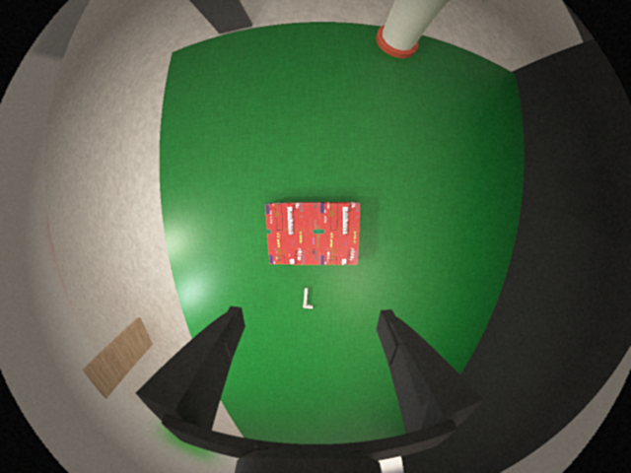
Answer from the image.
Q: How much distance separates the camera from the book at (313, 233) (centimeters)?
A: 40.0 centimeters
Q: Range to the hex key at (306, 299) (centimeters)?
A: 45.7 centimeters
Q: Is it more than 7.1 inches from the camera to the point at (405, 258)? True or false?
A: true
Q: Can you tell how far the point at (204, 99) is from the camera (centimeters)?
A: 35.3 centimeters
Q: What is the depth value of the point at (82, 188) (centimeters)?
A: 126.8 centimeters
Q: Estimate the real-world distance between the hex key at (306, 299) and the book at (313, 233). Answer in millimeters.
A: 157 millimeters
